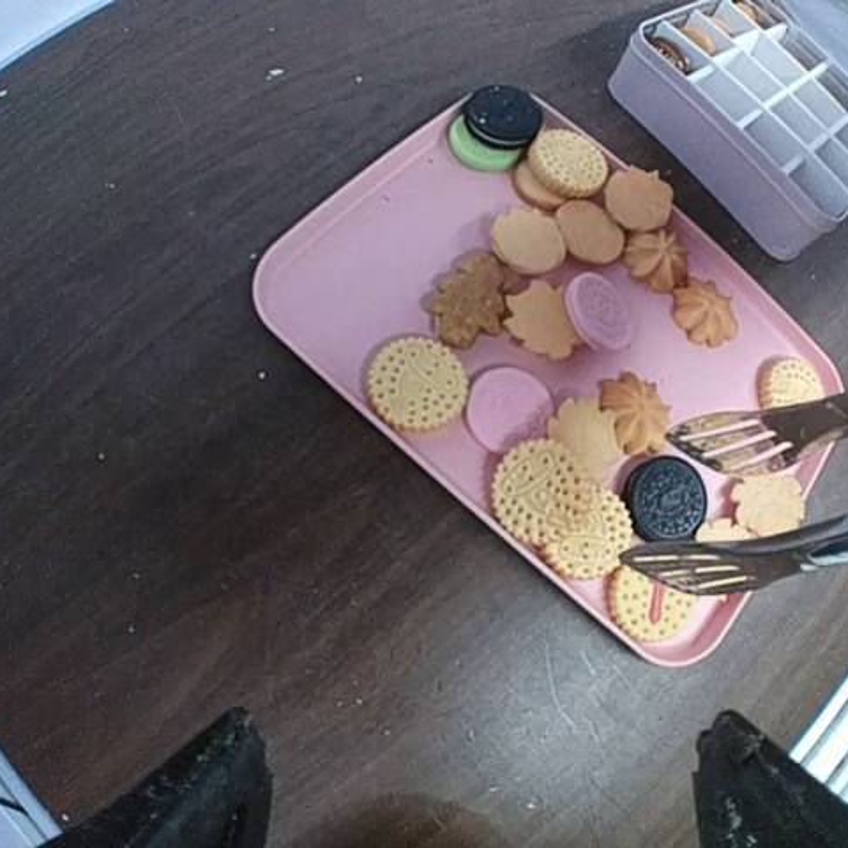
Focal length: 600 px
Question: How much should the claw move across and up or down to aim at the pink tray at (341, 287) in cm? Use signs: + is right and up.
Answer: -7.2, 3.8

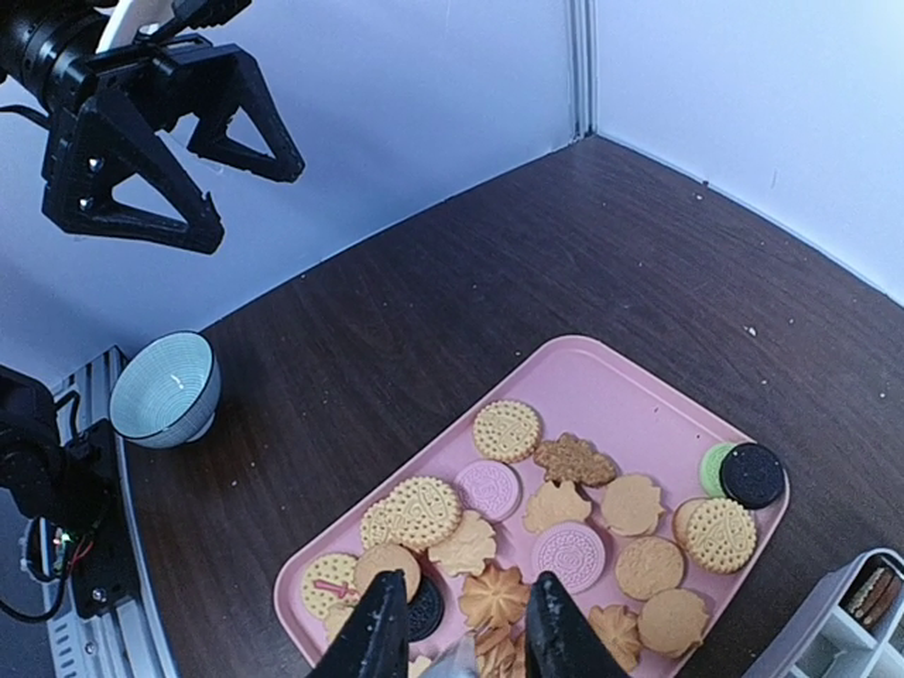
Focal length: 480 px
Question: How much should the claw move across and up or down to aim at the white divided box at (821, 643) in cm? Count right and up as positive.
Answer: 21.7, -15.9

